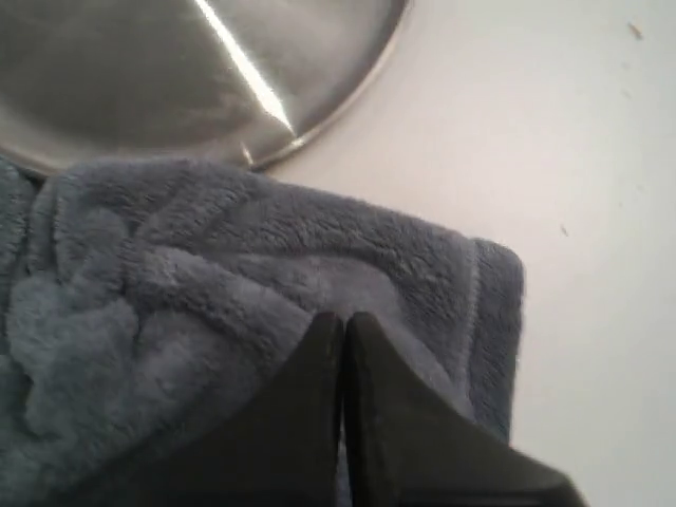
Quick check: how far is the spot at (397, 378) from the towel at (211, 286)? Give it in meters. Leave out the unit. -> 0.105
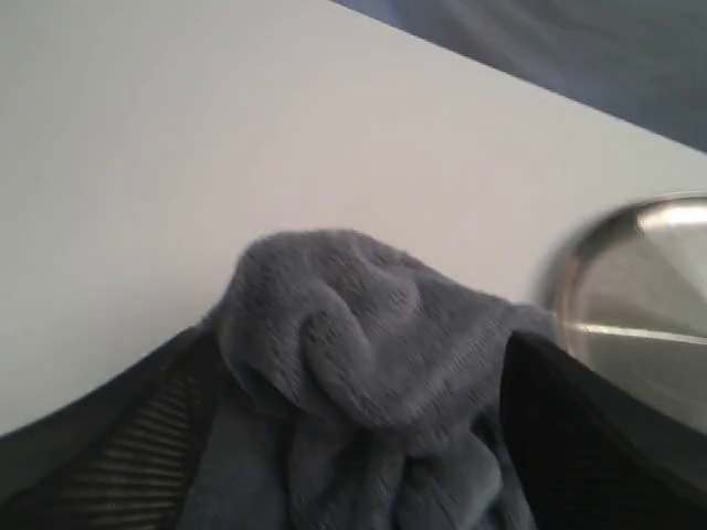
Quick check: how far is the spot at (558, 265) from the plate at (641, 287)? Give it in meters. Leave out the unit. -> 0.056
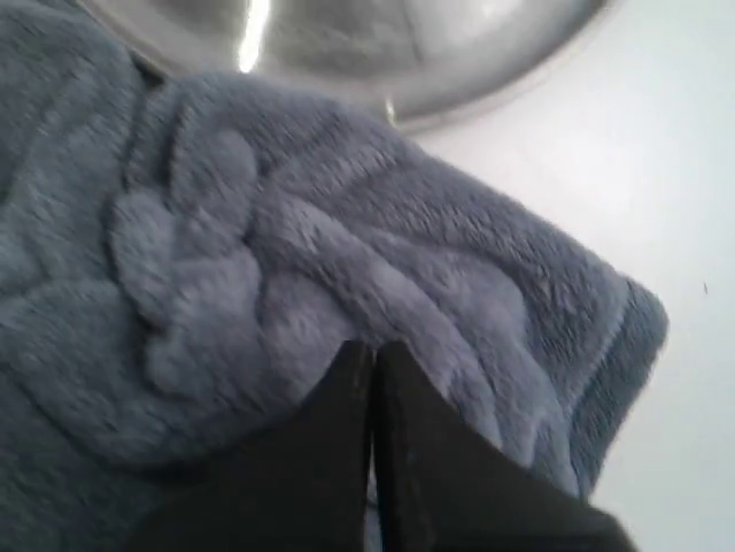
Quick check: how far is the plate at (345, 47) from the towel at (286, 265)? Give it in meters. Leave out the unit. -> 0.095
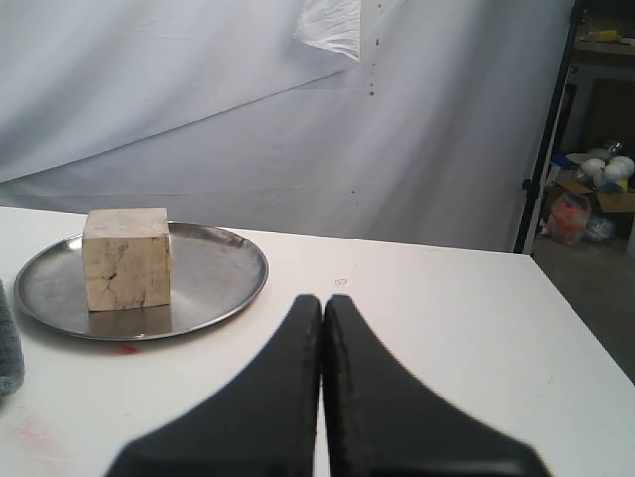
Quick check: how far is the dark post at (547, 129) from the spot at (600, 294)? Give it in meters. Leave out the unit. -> 1.364
